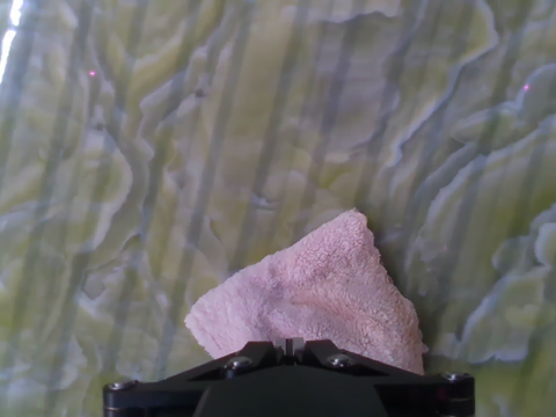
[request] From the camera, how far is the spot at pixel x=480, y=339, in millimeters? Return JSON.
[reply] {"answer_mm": 405}
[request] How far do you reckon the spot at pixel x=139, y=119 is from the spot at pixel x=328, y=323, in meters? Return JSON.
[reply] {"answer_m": 0.210}
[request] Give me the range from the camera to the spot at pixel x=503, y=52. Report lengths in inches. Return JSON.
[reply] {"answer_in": 15.2}
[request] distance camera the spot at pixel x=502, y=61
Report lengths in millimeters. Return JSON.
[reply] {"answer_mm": 386}
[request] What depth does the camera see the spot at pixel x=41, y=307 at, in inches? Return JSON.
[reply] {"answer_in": 16.8}
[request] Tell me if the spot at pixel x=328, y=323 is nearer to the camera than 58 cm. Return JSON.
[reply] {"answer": true}
